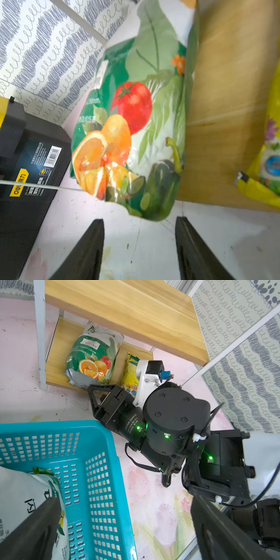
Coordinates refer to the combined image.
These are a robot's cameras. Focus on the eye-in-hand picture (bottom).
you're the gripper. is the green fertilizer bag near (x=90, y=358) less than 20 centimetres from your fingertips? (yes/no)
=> no
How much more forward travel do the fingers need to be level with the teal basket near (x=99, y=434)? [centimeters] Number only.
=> 16.5
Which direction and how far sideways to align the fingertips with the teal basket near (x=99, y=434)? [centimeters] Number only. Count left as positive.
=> +4.6
